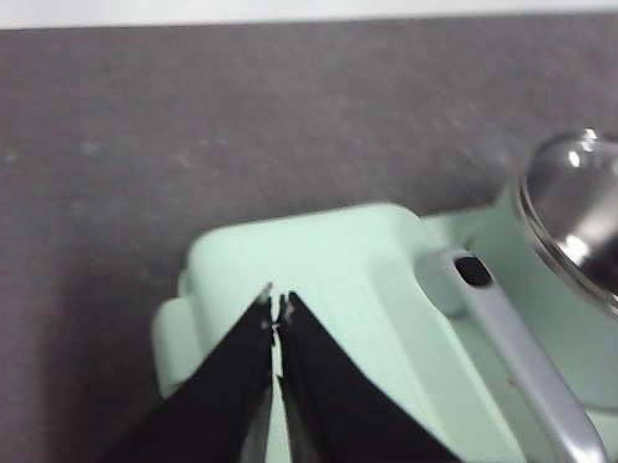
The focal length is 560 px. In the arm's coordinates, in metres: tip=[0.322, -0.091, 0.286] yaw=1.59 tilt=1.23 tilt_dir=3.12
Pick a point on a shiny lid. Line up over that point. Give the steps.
Shiny lid: at (591, 188)
Spot straight below the gripper: below the picture
Offset right in the picture ≈ 0.226 m
Offset up in the picture ≈ 0.209 m
Picture right, in the arm's axes = (cos(yaw), sin(yaw)) = (cos(1.59), sin(1.59)) = (-0.019, 1.000)
Picture up, in the arm's axes = (-sin(yaw), cos(yaw)) = (-1.000, -0.019)
Move = offset right * picture right + offset up * picture up = 0.226 * (-0.019, 1.000) + 0.209 * (-1.000, -0.019) = (-0.213, 0.222) m
New position = tip + move = (0.322, -0.091) + (-0.213, 0.222) = (0.109, 0.131) m
Length of the move = sqrt((-0.213)^2 + 0.222^2) = 0.308 m
Already lined up (within 0.02 m)? 0.308 >= 0.02, so no
